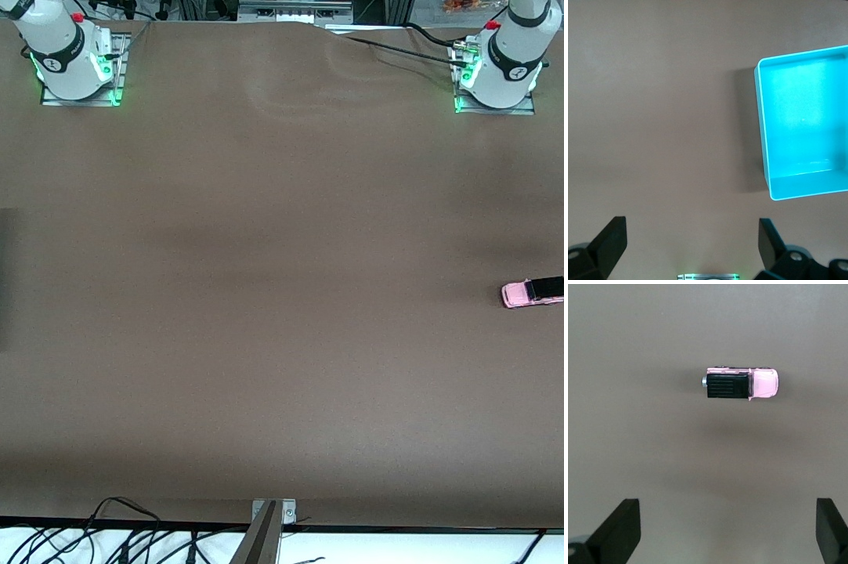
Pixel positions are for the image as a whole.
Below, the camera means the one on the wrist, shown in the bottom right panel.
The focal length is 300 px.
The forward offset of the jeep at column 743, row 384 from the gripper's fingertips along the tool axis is 350 millimetres.
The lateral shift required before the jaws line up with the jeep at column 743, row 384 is 2 millimetres right.
